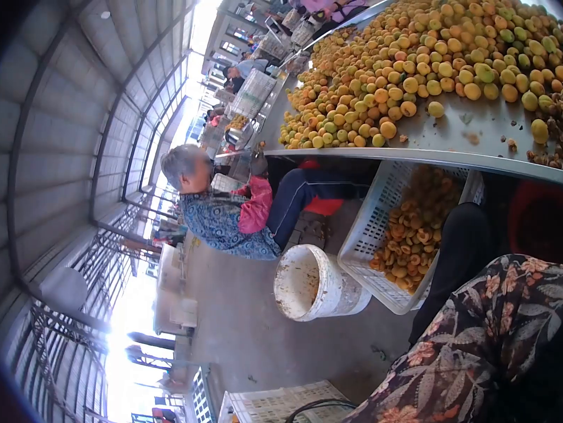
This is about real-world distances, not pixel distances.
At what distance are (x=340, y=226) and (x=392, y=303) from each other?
62.4 cm

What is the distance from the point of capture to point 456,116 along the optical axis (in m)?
0.365

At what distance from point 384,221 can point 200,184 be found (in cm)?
76.1

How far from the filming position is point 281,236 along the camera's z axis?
99.5 centimetres

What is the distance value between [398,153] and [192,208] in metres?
0.784

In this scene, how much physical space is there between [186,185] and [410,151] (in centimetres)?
86.4

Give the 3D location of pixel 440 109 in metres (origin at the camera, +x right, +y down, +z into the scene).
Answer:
(0.393, -0.257, 0.395)

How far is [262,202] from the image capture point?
0.933 m

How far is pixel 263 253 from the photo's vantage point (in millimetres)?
1022

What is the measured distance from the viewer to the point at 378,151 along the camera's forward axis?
56.3 cm

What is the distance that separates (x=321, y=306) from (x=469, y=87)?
2.653 ft

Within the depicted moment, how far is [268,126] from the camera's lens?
58.20 inches

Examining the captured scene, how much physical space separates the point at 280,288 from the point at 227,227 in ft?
1.179

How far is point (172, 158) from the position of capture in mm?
820

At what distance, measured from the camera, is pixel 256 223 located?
92.1 cm

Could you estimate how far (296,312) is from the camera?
0.846 metres

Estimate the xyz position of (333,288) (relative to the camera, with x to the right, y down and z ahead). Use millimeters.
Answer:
(184, 278, 732)

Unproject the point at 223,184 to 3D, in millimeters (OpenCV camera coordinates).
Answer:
(-552, -251, 2023)
